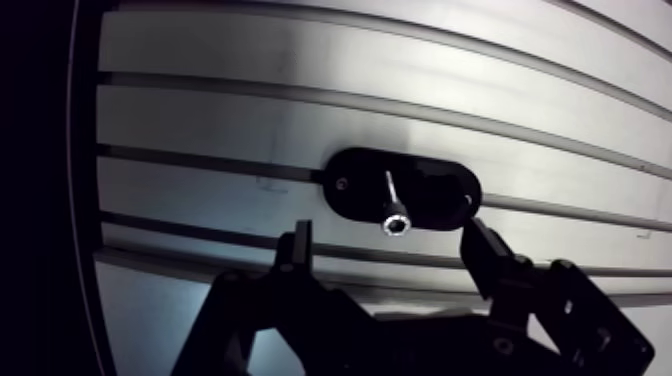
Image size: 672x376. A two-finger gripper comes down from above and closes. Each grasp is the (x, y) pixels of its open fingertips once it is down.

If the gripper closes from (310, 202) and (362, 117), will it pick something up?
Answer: No

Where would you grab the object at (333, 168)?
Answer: [[382, 250], [400, 148]]

